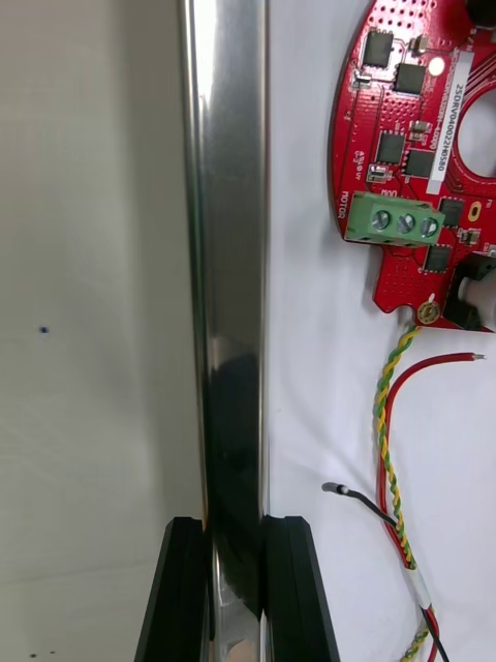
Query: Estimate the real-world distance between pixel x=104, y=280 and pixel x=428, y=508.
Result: 16.6 centimeters.
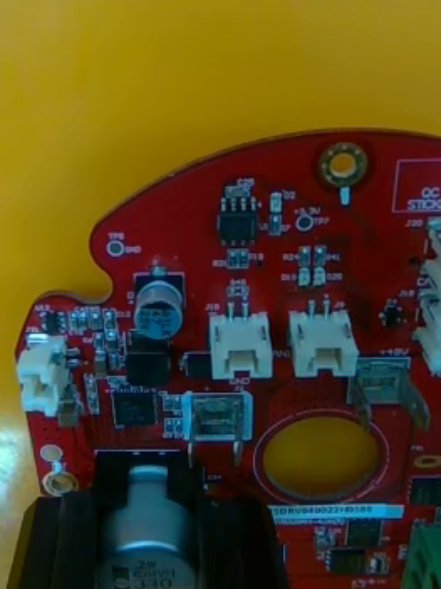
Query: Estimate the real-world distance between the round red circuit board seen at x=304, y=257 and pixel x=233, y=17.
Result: 3.4 centimeters.
